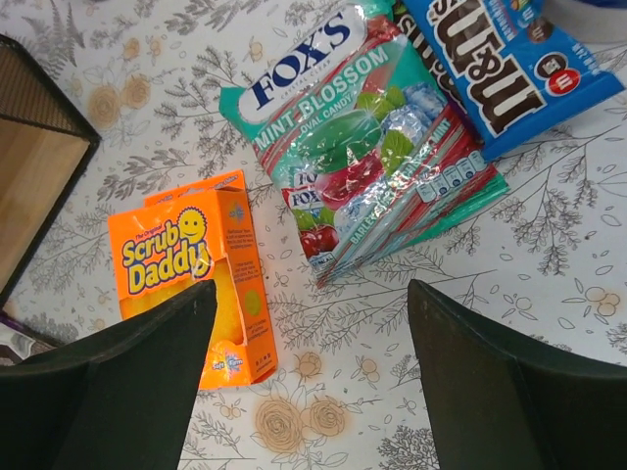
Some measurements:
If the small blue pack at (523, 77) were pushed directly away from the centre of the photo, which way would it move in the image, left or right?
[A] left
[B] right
[B]

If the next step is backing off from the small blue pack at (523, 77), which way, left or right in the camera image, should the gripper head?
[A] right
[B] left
[B]

